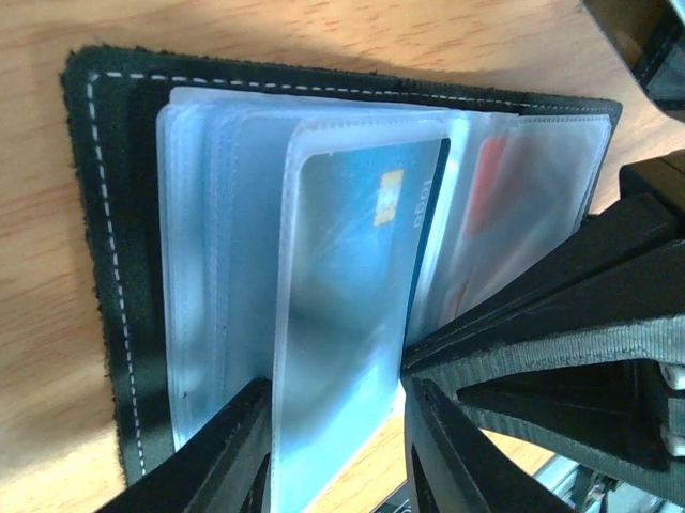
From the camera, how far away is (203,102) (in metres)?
0.064

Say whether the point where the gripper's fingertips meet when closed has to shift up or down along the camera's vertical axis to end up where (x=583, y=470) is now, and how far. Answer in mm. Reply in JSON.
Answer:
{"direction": "down", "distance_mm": 132}

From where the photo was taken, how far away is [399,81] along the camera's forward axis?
0.291 feet

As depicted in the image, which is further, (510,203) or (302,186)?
(510,203)

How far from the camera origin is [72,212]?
0.215 ft

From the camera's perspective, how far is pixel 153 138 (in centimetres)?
6.5

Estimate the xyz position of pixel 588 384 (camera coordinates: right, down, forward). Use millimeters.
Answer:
(70, 37, 116)

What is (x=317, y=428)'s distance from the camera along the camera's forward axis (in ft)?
0.330

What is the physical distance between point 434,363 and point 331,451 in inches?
1.41

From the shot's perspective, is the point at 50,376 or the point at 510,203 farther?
the point at 510,203

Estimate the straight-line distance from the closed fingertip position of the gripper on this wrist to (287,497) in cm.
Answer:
2.9

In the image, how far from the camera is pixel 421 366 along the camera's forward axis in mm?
117

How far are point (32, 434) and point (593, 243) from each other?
0.129 meters

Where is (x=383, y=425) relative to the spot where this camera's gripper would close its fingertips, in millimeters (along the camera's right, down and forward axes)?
(14, 24, 45)

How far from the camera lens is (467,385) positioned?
10.8cm

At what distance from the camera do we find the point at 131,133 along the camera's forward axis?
0.064 metres

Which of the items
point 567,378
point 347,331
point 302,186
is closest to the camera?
point 302,186

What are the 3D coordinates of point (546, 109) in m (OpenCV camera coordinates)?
(0.060, -0.042, 0.120)

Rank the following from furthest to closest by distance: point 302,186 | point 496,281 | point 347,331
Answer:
point 496,281
point 347,331
point 302,186

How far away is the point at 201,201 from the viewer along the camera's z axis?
0.068 metres

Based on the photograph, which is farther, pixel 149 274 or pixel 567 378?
pixel 567 378

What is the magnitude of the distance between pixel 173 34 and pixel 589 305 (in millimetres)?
96

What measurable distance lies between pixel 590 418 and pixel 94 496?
4.75 inches

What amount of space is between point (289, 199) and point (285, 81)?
0.023 m

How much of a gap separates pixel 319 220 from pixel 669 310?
0.068 metres

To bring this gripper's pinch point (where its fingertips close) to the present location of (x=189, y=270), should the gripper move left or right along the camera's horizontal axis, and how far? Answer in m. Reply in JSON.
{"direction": "left", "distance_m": 0.027}

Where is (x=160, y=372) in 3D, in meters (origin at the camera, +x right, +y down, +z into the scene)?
(-0.036, 0.024, 0.084)
